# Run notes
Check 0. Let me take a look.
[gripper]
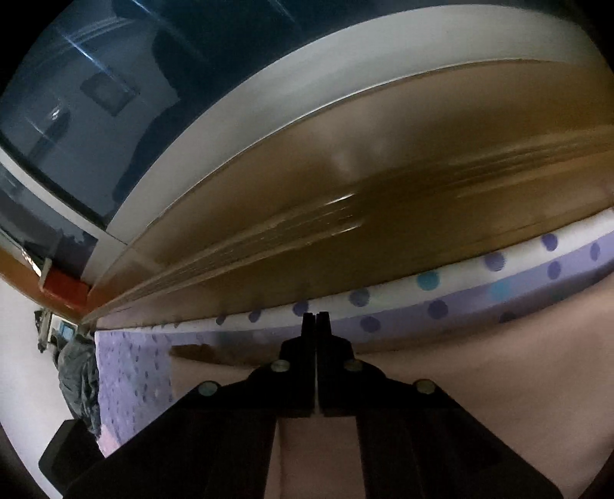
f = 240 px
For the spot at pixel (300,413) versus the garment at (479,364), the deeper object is the garment at (479,364).
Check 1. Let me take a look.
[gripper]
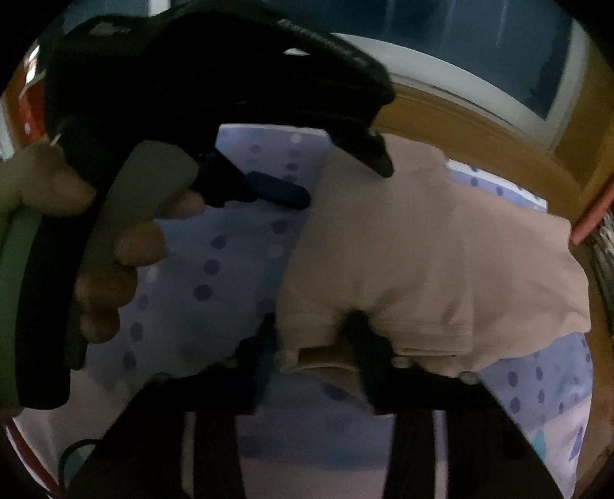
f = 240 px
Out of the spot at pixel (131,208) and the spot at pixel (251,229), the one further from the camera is the spot at pixel (251,229).
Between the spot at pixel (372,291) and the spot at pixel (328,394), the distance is 0.061 m.
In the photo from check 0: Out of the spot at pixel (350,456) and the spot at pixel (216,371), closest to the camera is the spot at pixel (350,456).
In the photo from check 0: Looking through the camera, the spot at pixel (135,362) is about 0.340 m away.
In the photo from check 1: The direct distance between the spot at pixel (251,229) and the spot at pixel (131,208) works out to 0.111 m.
